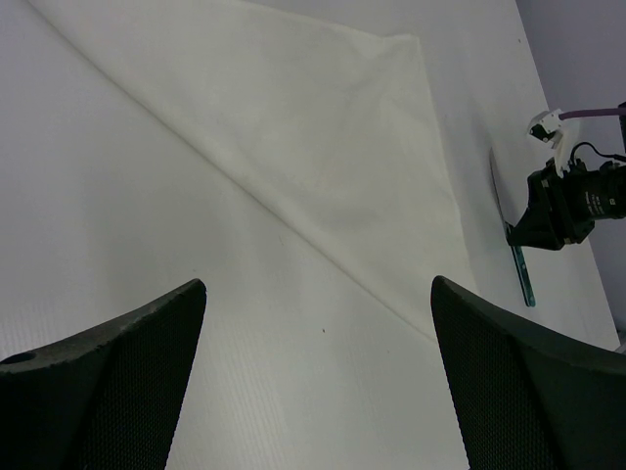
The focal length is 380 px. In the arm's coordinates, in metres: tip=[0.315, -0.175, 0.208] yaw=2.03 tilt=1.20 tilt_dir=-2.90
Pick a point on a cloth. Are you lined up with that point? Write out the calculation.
Cloth: pixel (314, 113)
Spot straight below the gripper: (199, 313)
Error right in the image: about 0.103 m
Error up in the image: about 0.213 m
Image right, in the arm's axes = (cos(yaw), sin(yaw)) = (cos(2.03), sin(2.03)) = (-0.443, 0.896)
Image up, in the arm's axes = (-sin(yaw), cos(yaw)) = (-0.896, -0.443)
Move = error right * image right + error up * image up = 0.103 * (-0.443, 0.896) + 0.213 * (-0.896, -0.443) = (-0.236, -0.002) m
Target = tip + move = (0.315, -0.175) + (-0.236, -0.002) = (0.079, -0.177) m
Distance to move = sqrt((-0.236)^2 + (-0.002)^2) = 0.236 m
Lined up (within 0.02 m)? 0.236 >= 0.02, so no
